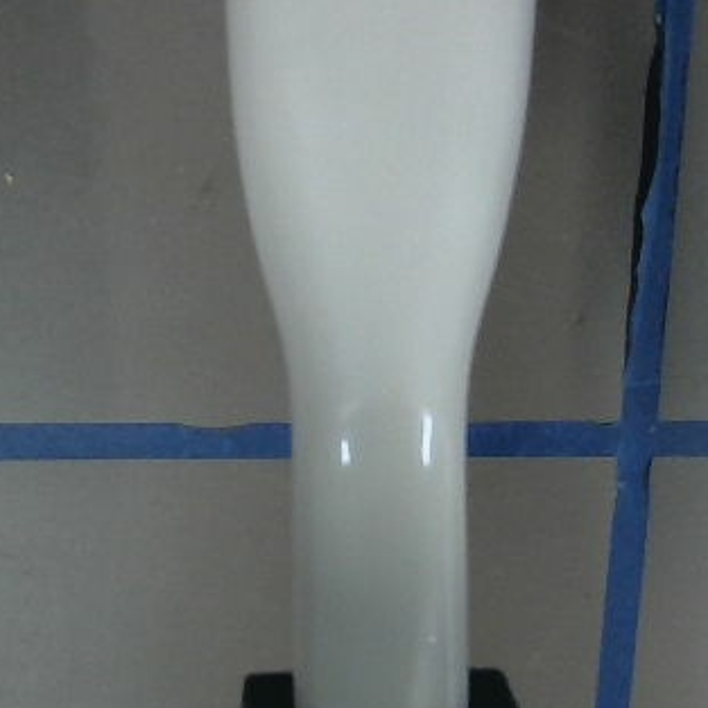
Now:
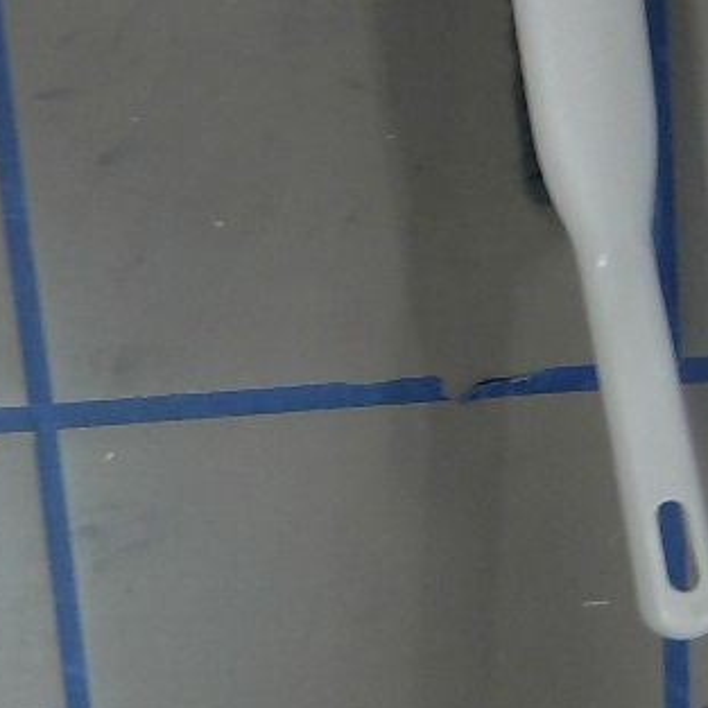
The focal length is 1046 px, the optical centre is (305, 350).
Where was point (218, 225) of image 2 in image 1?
[7, 181]
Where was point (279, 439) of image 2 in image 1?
[82, 498]
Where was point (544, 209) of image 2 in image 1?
hidden
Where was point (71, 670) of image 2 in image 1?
out of view
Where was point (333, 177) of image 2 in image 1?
[184, 125]
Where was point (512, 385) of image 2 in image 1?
hidden
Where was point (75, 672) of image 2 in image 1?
out of view
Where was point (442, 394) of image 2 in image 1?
hidden
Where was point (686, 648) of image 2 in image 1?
out of view
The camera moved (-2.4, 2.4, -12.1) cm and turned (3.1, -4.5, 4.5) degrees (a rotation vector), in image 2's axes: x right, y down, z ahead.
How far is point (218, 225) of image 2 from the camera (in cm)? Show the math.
Same point in image 1: (7, 181)
Lens distortion: small
Without the rotation = (7, 181) rotated by (-3.1, 4.5, -4.5) degrees = (86, 261)
Parallax in x = 86 - 218 = -132 px
Pixels from centre = 86 - 305 = -219 px
Depth = (focal length · move right - pixels from centre · move ahead) / parallax = (1046 · (-2.4) - (-219) · (-12.1)) / (-132) = (-2510.4 - 2649.9) / (-132) = -5160.3 / (-132) = 39.1 cm
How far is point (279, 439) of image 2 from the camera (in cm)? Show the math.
Same point in image 1: (82, 498)
Lens distortion: small
Without the rotation = (82, 498) rotated by (-3.1, 4.5, -4.5) degrees = (179, 568)
Parallax in y = 568 - 439 = 129 px
Pixels from centre = 568 - 350 = 218 px
Depth = (focal length · move down - pixels from centre · move ahead) / parallax = (1046 · 2.4 - 218 · (-12.1)) / 129 = (2510.4 - (-2637.8)) / 129 = 5148.2 / 129 = 39.9 cm
